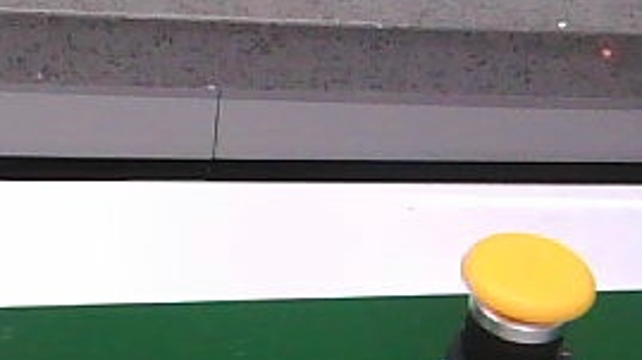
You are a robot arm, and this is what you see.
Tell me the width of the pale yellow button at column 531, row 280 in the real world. 3.6 cm
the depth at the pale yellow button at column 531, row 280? 32.6 cm
